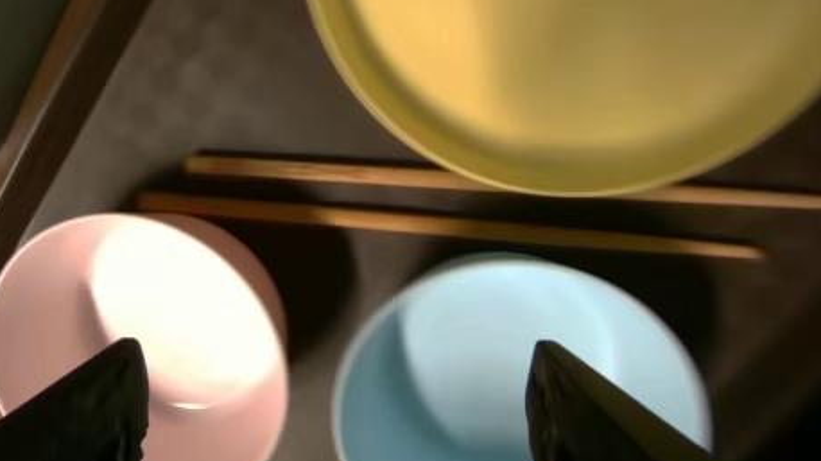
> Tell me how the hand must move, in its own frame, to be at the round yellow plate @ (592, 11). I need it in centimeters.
right: 9.4 / up: 3.9 / forward: 14.3
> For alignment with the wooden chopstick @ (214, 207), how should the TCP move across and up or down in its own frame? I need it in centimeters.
left: 5.0 / down: 4.2
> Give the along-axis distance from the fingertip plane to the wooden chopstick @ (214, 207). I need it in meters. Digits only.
0.145
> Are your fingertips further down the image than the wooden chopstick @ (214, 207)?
yes
